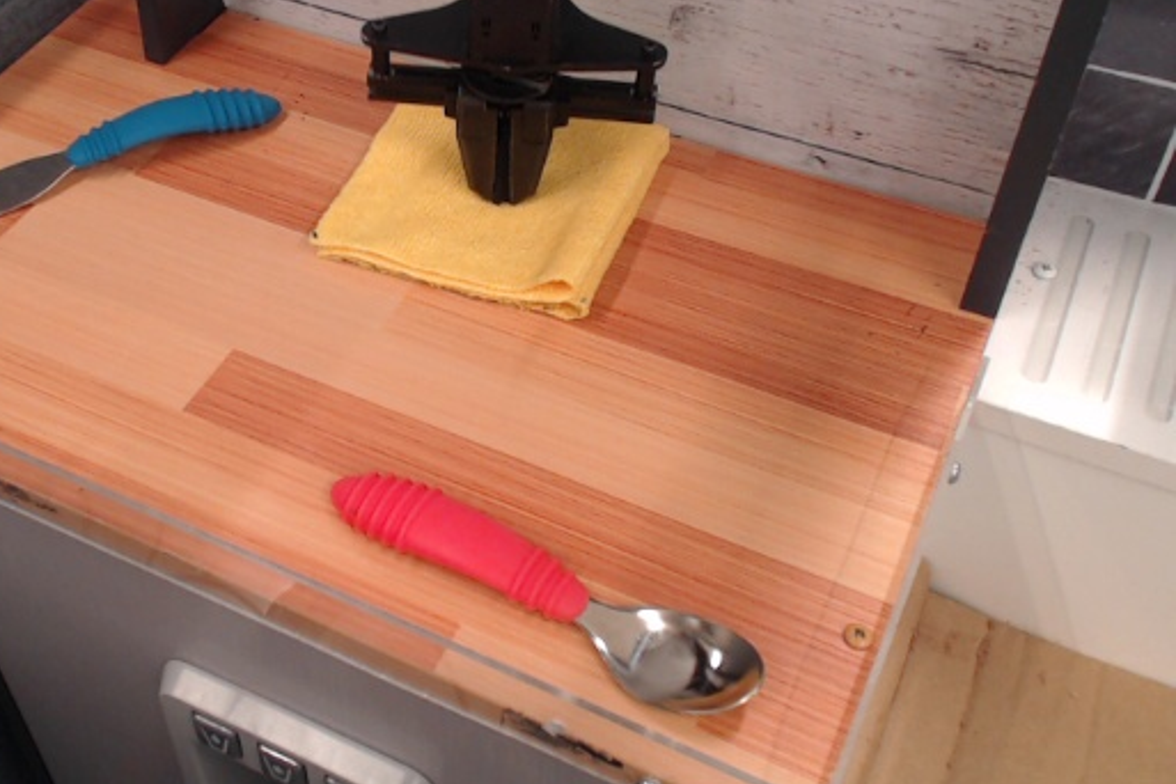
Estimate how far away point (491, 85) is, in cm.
48.4
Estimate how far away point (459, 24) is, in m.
0.478
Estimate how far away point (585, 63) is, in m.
0.465
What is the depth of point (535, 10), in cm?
44.8
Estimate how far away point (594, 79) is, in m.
0.486
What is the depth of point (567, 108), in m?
0.488
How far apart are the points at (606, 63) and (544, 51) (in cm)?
2.2
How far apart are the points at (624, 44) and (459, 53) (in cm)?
5.6
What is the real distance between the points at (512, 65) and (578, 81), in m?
0.032
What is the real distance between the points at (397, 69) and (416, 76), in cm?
0.7
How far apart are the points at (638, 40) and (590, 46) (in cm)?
1.7
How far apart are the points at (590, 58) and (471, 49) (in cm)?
4.0
